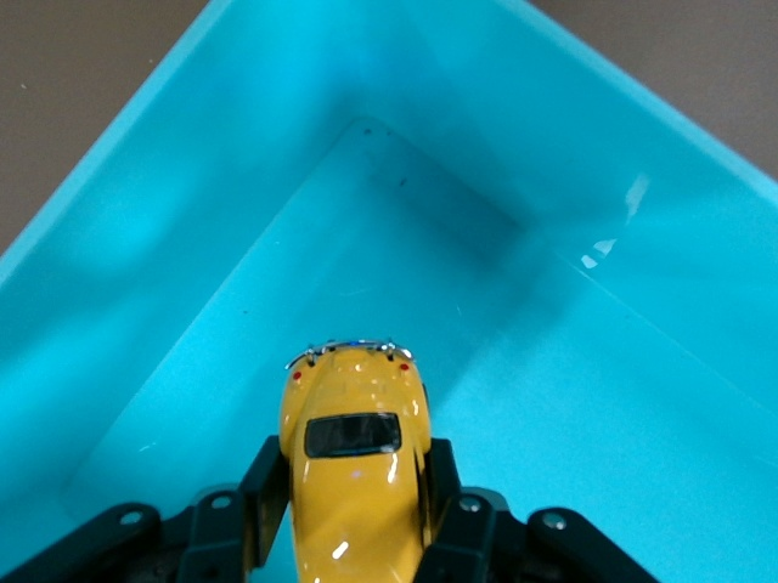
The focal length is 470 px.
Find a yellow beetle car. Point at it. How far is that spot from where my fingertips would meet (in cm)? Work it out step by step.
Where the fingertips would meet: pixel (361, 464), depth: about 16.4 cm
Yellow beetle car: pixel (355, 440), depth: about 12.8 cm
Ahead = object depth - fingertip depth = 12.8 - 16.4 = -3.6 cm
Right of the fingertips: about 0.1 cm
Down from the fingertips: about -2.0 cm
Distance = sqrt(ahead^2 + right^2 + down^2) = sqrt((-3.6)^2 + 0.1^2 + (-2.0)^2) = 4.1 cm
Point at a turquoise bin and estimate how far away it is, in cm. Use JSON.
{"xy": [430, 175], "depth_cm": 20.6}
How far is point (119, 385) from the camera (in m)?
0.181
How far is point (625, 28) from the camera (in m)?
0.211
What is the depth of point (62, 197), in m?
0.105
